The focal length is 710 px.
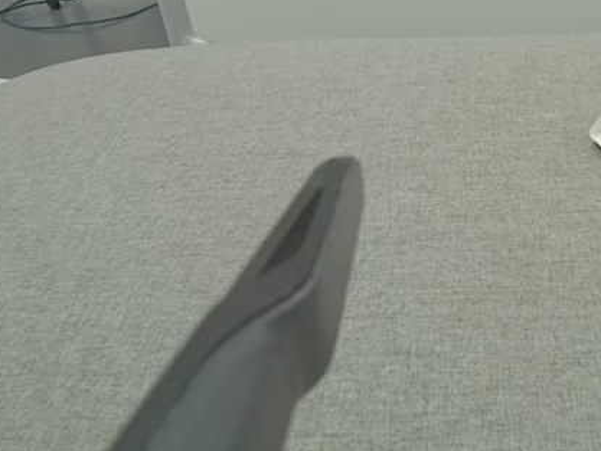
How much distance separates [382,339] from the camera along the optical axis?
0.814ft

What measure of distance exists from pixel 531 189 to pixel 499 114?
2.53 inches

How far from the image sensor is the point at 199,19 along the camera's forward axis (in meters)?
0.750

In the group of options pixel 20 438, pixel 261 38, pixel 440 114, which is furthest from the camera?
pixel 261 38

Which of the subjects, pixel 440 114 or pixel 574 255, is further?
pixel 440 114

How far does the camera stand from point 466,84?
36.8 centimetres

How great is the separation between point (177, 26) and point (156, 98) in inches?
14.42

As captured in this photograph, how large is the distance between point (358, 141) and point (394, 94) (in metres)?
0.049

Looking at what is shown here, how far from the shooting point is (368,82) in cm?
39.0

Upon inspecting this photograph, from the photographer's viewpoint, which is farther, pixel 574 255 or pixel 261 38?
pixel 261 38

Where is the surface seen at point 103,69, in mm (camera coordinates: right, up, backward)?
(-123, 101, -479)

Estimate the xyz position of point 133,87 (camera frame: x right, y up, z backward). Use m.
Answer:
(-0.097, 0.084, -0.445)

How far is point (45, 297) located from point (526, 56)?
27.1 centimetres

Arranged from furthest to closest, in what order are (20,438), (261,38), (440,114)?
(261,38)
(440,114)
(20,438)

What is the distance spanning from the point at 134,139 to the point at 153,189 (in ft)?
0.175

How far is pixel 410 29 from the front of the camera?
0.685 metres

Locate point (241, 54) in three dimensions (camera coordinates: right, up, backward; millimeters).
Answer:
(-37, 111, -464)

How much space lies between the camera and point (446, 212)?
28.7 centimetres

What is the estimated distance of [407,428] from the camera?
22.2 centimetres

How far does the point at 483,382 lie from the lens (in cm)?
22.6

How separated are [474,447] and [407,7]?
0.544m

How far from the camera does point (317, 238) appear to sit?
89 millimetres

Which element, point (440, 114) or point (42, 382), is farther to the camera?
point (440, 114)
